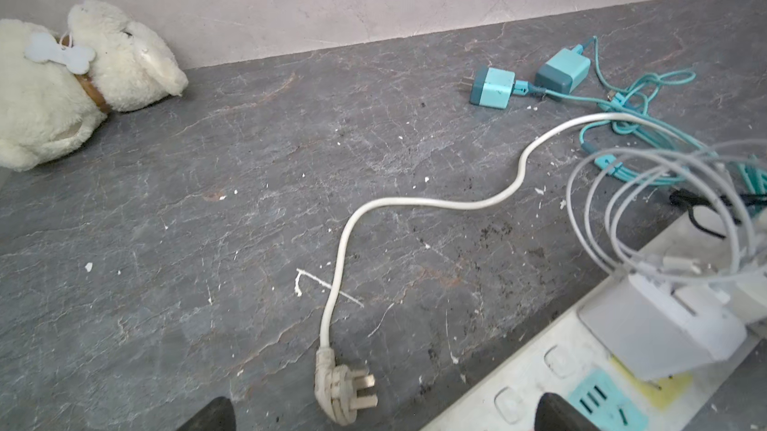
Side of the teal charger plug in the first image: right.
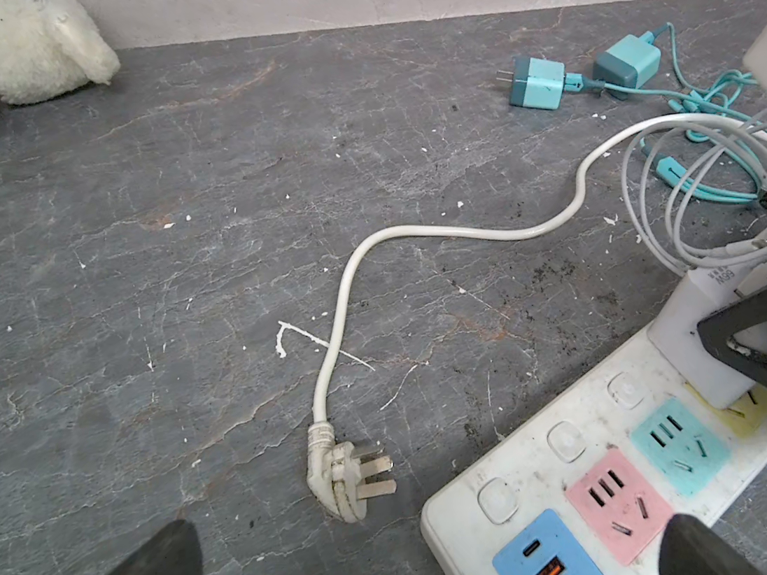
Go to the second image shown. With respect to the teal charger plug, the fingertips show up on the left side of the frame.
